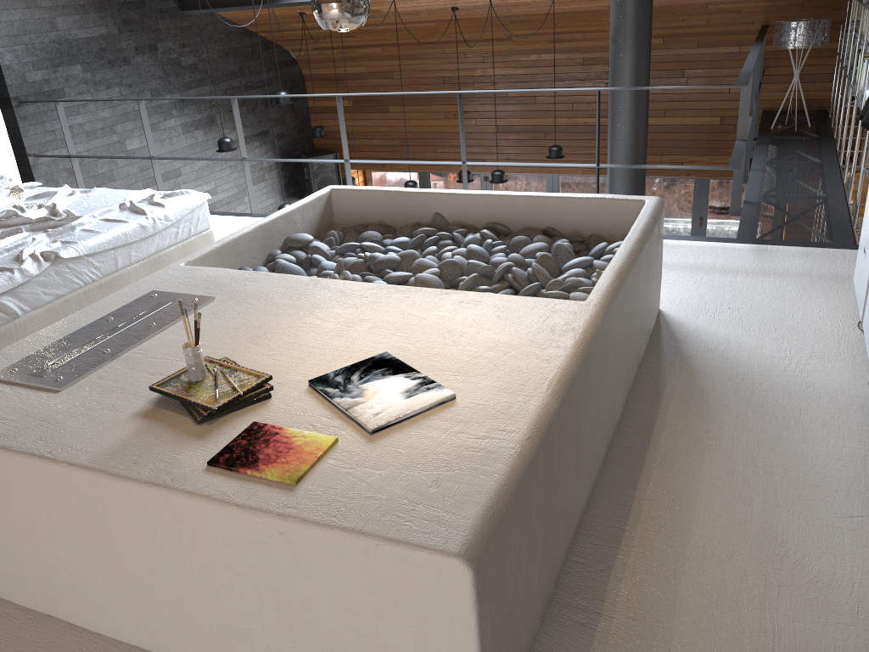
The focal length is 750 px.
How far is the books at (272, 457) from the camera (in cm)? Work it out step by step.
Edges: (208, 464), (337, 438)
True span ≈ 31.6 cm
Apparent span = √((337 − 208)² + (464 − 438)²) = 132 px
Distance from the camera = focal length × true span ÷ apparent span = 750 × 31.6 ÷ 132 = 179.5 cm
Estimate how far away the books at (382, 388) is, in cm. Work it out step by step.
Edges: (309, 381), (455, 396)
True span ≈ 39.8 cm
Apparent span = √((455 − 309)² + (396 − 381)²) = 147 px
Distance from the camera = focal length × true span ÷ apparent span = 750 × 39.8 ÷ 147 = 203.1 cm
